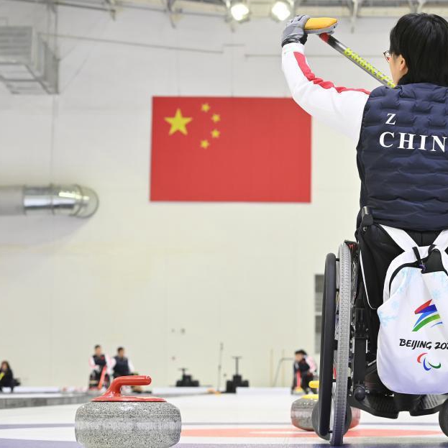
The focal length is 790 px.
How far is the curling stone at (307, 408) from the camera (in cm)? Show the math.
Endpoints: (290, 412), (360, 412)
Real span ≈ 36.3 cm
Span in pixels = 360 − 290 = 70 px
Distance from the camera = focal length × real span ÷ span in pixels = 790 × 36.3 ÷ 70 = 409.7 cm
